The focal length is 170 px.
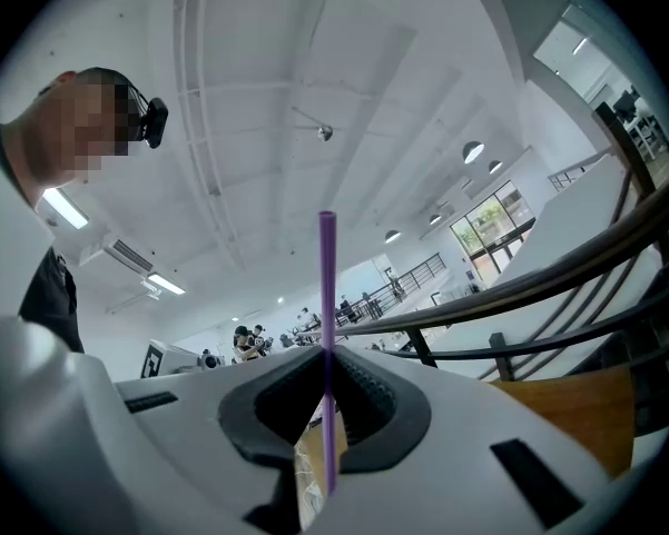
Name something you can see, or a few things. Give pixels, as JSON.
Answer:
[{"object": "purple straw", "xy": [326, 303]}]

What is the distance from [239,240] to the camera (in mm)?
3805

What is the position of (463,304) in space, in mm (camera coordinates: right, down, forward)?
(457, 131, 506)

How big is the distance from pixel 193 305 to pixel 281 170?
4736 millimetres

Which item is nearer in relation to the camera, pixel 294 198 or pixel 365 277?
pixel 294 198

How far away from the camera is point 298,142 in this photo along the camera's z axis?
95.01 inches

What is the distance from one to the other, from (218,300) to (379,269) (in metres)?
5.963

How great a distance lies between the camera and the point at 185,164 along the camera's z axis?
1455 millimetres

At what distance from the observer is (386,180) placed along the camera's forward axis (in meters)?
4.491

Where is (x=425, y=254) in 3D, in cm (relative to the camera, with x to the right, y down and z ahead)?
(409.0, -58.4, 698.7)

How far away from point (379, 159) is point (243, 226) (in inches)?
145.97

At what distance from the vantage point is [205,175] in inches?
70.48

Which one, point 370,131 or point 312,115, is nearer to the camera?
point 312,115

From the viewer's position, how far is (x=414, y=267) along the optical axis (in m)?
6.834

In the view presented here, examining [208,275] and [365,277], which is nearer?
[208,275]

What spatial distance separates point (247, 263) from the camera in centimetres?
478.5

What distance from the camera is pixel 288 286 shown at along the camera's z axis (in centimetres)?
545.7

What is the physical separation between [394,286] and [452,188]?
14.810 feet
